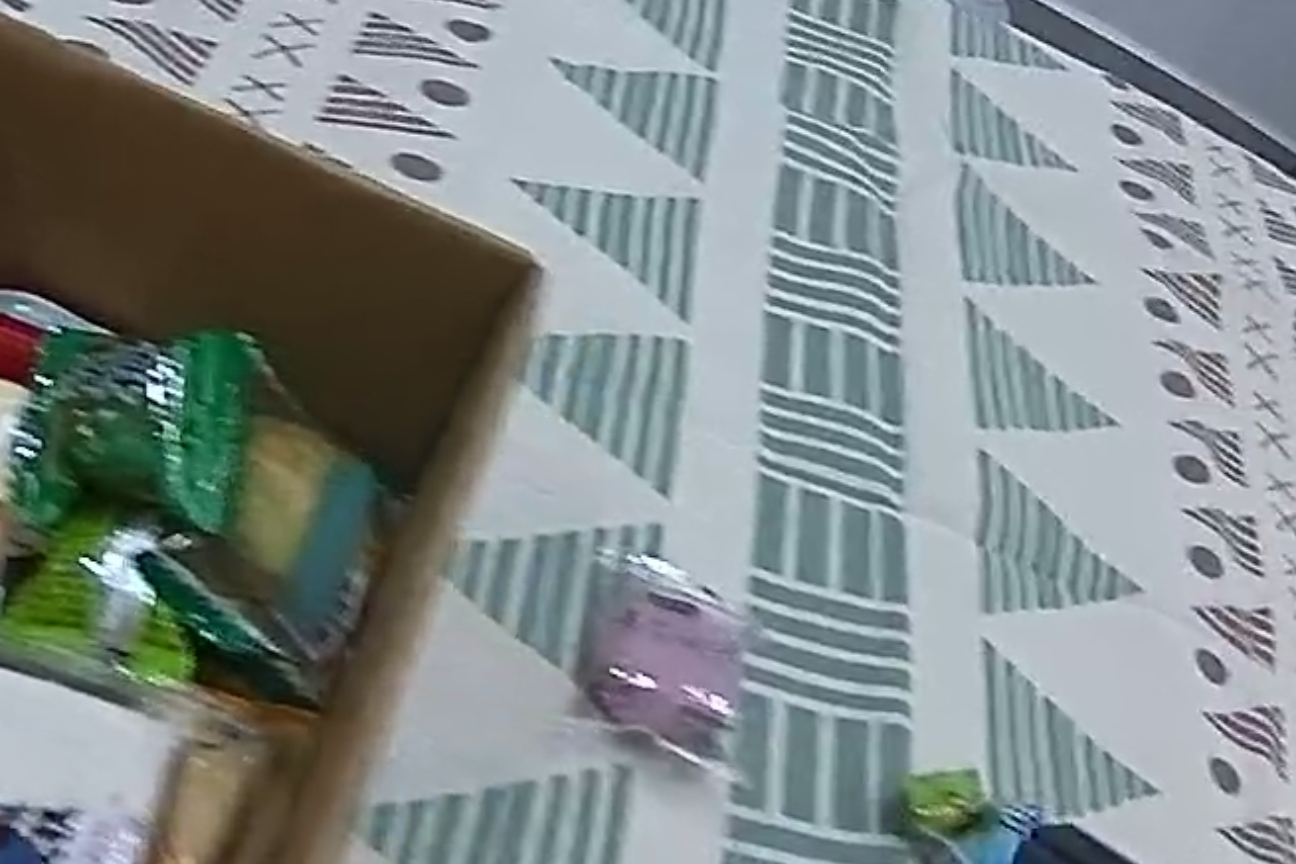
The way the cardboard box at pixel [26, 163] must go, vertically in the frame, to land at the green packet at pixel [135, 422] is down.
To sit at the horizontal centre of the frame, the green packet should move right.
